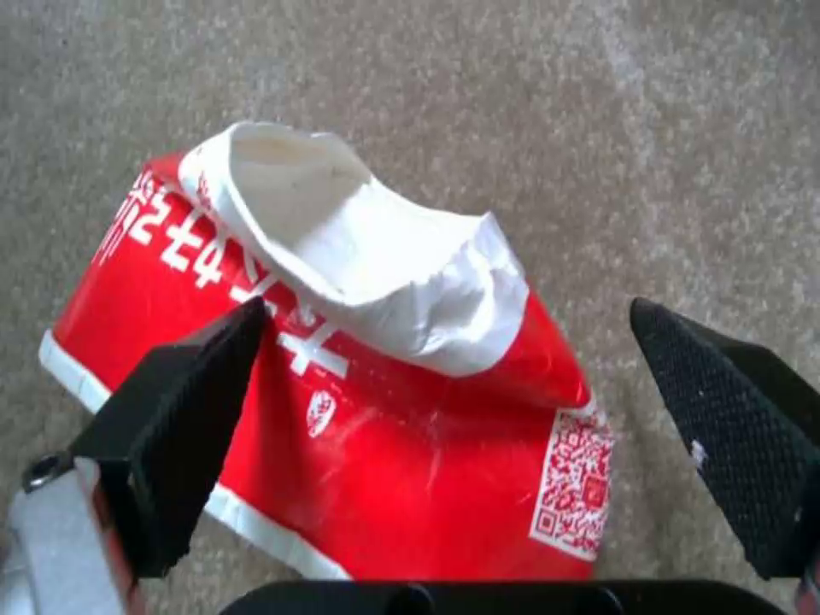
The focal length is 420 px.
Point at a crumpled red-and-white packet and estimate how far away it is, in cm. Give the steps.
Location: (358, 409)
Edges: (111, 226), (605, 519)
Apparent size = √((605 - 111)² + (519 - 226)²) = 574 px
Actual size ≈ 15.9 cm
Depth = focal length · actual size / apparent size = 420 · 15.9 / 574 = 11.6 cm
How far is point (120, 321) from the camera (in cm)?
12.2
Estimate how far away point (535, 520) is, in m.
0.11
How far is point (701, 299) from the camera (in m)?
0.16
